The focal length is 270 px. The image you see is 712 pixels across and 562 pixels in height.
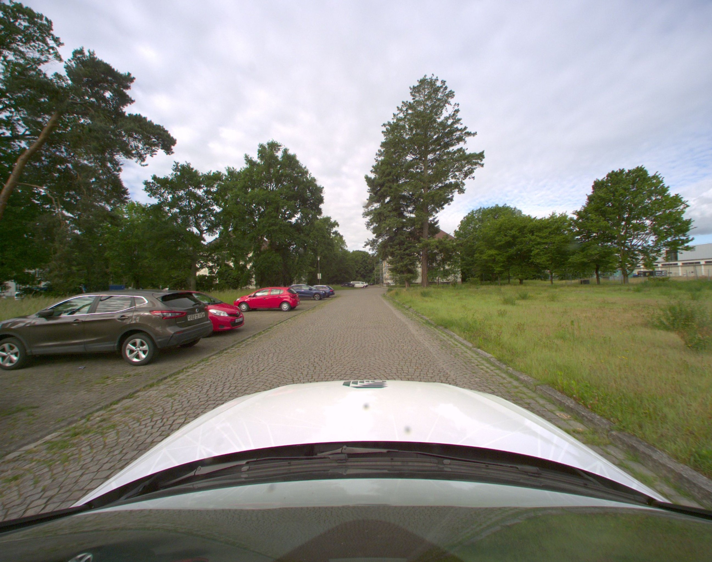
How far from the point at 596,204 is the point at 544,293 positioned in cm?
1490

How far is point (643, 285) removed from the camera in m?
21.3

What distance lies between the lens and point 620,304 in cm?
1267

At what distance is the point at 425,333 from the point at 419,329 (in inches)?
18.9

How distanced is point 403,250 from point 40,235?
113ft

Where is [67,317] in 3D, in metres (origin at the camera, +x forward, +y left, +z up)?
(5.69, 6.28, -0.80)

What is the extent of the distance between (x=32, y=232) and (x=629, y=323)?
4228 cm

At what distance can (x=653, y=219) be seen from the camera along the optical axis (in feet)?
80.1

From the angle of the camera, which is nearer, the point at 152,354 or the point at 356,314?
the point at 152,354

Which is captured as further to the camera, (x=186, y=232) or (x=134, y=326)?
(x=186, y=232)

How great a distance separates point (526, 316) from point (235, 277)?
61.5 metres

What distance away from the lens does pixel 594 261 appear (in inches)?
1096

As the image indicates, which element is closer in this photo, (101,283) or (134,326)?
(134,326)

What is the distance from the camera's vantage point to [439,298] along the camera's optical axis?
1945 centimetres

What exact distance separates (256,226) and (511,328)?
5002 cm

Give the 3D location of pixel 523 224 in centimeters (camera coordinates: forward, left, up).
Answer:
(4005, -2452, 824)

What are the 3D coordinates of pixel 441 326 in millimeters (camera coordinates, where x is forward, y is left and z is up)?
(8643, -2607, -1517)

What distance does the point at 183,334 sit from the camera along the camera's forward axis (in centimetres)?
605

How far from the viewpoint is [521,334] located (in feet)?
21.8

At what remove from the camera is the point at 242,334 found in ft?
29.6

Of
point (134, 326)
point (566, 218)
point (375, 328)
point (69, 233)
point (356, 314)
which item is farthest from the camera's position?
point (566, 218)

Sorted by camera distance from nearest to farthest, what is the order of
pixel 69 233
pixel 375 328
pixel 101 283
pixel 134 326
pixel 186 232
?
pixel 134 326 < pixel 375 328 < pixel 69 233 < pixel 186 232 < pixel 101 283

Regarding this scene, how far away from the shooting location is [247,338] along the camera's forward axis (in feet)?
27.8
